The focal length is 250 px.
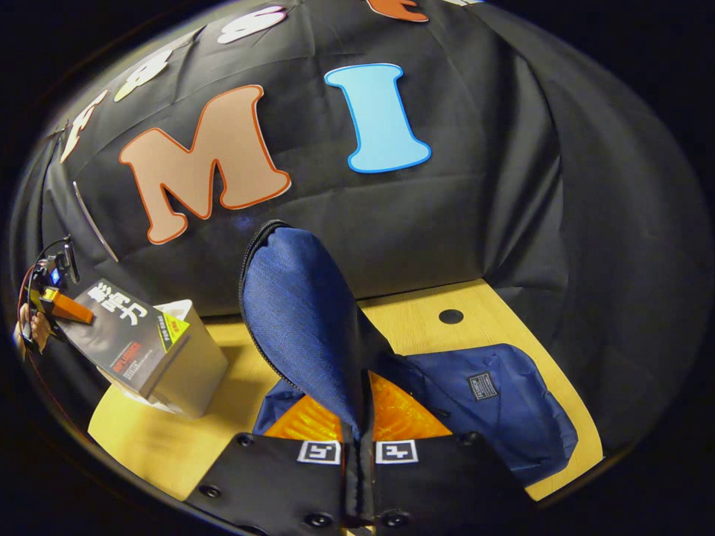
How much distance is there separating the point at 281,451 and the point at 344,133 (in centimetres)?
56.3

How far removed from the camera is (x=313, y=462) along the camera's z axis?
0.05m

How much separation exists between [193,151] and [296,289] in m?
0.54

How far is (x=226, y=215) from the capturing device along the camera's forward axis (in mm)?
486

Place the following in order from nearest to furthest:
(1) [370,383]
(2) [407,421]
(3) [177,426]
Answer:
(2) [407,421]
(1) [370,383]
(3) [177,426]

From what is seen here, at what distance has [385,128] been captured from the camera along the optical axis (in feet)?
1.51

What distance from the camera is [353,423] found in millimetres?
80

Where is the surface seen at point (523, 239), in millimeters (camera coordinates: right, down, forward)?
(497, -112, 612)

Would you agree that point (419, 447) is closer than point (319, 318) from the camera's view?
Yes

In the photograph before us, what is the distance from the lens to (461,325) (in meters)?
0.51

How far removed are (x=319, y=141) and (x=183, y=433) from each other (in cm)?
75.9

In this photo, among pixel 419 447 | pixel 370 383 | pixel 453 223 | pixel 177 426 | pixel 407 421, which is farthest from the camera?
pixel 453 223

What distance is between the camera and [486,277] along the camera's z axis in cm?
68.2

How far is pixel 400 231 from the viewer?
0.57m

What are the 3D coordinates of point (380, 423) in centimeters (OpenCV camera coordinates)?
(1.0, 7.3, 8.2)

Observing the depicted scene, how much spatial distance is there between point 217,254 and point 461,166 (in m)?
0.64

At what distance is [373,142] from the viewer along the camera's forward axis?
0.47 m

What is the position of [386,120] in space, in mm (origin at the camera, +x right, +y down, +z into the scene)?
(64, -375, 452)

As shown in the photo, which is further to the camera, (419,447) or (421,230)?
(421,230)

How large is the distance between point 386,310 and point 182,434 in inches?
24.07

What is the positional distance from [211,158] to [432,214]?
52.7 centimetres

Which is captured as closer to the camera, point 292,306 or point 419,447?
point 419,447

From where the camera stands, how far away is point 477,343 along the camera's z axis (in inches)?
17.55
